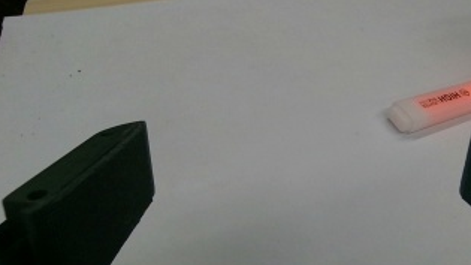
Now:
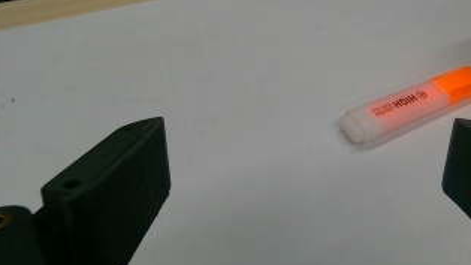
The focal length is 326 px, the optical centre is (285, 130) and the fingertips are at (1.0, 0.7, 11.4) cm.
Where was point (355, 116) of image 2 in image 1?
[402, 106]
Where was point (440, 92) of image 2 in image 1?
out of view
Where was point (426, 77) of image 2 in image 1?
[469, 77]
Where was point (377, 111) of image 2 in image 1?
[423, 103]
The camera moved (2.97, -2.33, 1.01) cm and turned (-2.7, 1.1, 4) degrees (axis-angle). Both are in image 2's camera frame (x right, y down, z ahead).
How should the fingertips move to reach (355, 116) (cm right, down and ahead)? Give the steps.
Match in image 1: (402, 106)
Lens distortion: small
Corrected for the turn = (402, 106) rotated by (2.7, -1.1, -4) degrees = (393, 83)
Disparity in x = 393 - 355 = 38 px
Pixels from centre = 393 - 285 = 108 px
Depth = (focal length * move right - pixels from centre * move ahead) / disparity = (326 * 2.97 - 108 * 1.01) / 38 = (968.22 - 109.08) / 38 = 859.14 / 38 = 22.6 cm
Right of the camera = (x - centre x) * depth / focal length = (355 - 285) * 22.6 / 326 = 4.9 cm
Down from the camera = (y - centre y) * depth / focal length = (116 - 130) * 22.6 / 326 = -1.0 cm
Offset = (right, down, depth) - fingertips = (4.9, -1.0, 22.6) - (1.0, 0.7, 11.4) = (3.9, -1.7, 11.2) cm
Between the fingers? no
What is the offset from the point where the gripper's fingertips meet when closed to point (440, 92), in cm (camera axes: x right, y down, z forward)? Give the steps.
Match in image 1: out of view, so can't triangulate
Depth by eye ~ 23.3 cm
Right of the camera = (x - centre x) * depth / focal length = (440 - 285) * 23.3 / 326 = 11.1 cm
Down from the camera = (y - centre y) * depth / focal length = (92 - 130) * 23.3 / 326 = -2.7 cm
Offset = (right, down, depth) - fingertips = (11.1, -2.7, 23.3) - (1.0, 0.7, 11.4) = (10.1, -3.4, 11.9) cm
Between the fingers? no
